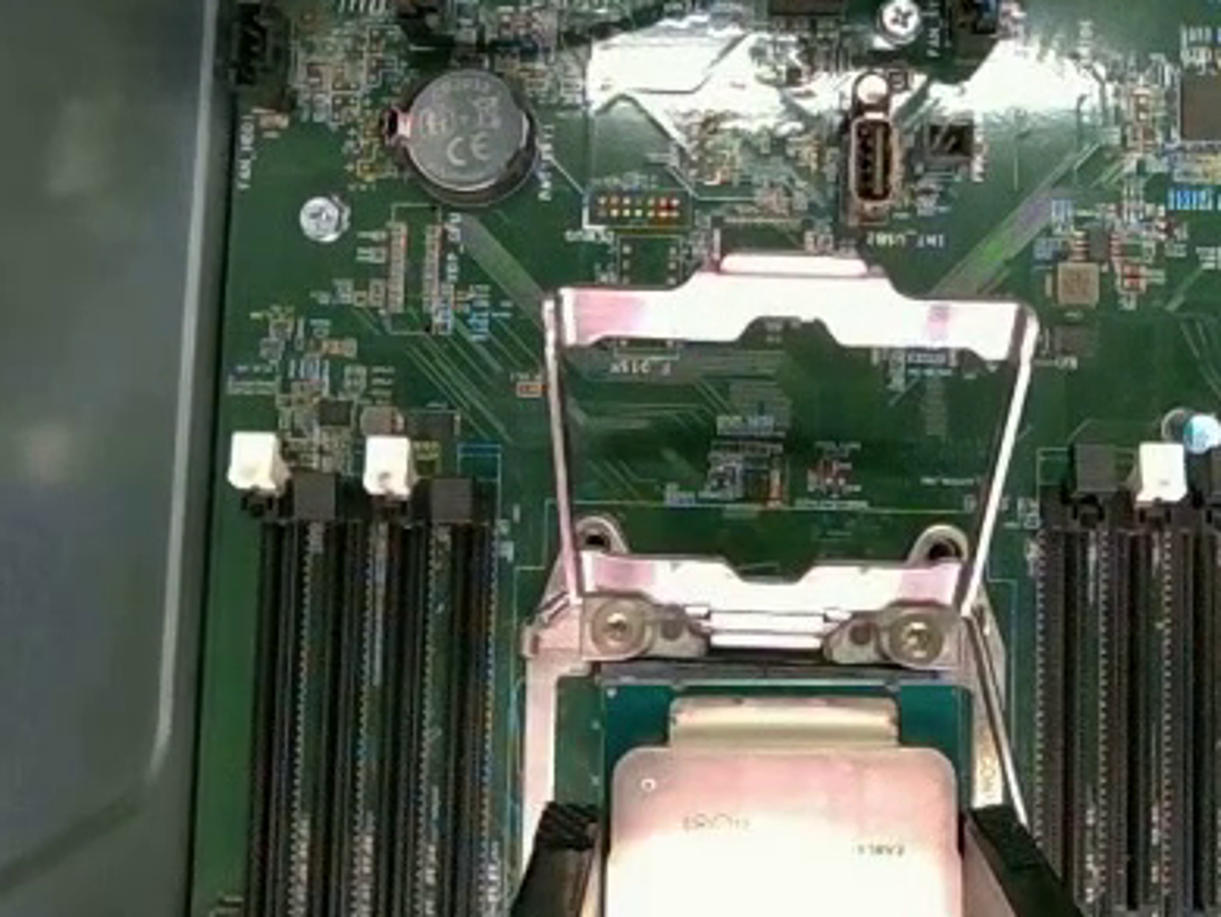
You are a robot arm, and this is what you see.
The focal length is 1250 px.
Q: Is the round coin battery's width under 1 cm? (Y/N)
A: N
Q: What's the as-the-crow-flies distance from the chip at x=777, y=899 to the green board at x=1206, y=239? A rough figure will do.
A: Around 12 cm
